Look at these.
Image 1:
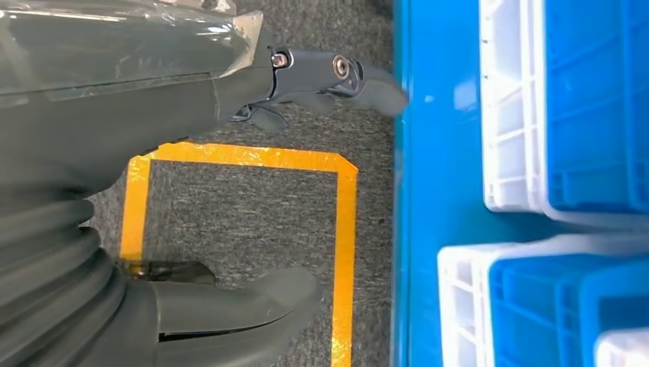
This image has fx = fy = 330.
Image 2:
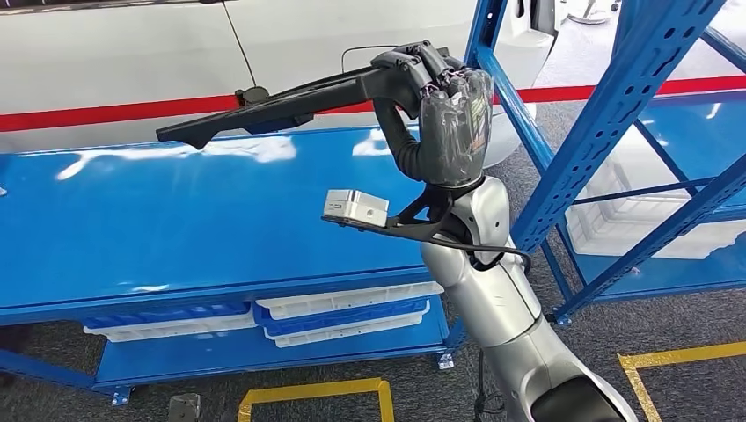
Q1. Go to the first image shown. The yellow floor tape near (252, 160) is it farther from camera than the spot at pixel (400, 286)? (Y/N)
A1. Y

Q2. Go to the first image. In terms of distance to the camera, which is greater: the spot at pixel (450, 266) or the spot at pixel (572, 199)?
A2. spot at pixel (450, 266)

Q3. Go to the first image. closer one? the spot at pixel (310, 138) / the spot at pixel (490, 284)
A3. spot at pixel (490, 284)

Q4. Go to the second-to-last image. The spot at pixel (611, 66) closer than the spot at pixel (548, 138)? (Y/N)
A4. Y

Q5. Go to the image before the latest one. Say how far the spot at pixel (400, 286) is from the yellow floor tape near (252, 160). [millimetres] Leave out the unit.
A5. 284

